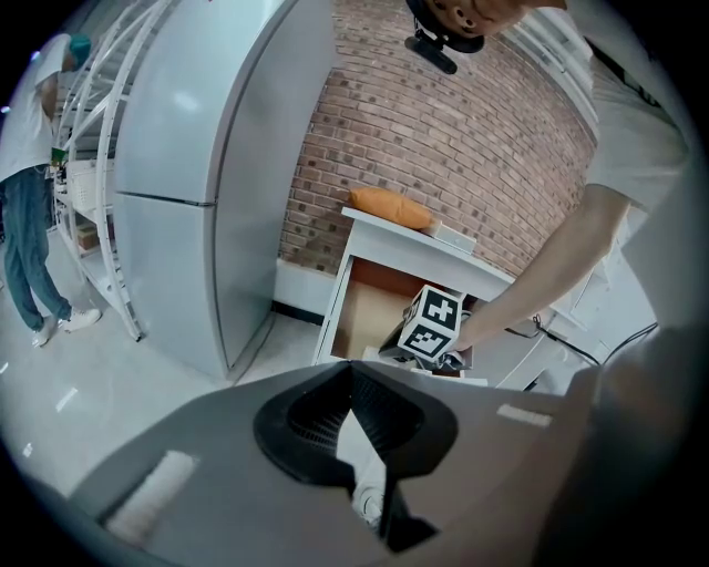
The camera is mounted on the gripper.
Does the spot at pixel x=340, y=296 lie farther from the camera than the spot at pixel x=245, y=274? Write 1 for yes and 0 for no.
0

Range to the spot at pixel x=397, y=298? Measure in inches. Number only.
20.2

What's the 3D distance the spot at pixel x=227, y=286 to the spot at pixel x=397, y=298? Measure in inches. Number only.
21.4

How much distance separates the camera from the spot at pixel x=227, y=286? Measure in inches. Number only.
18.3

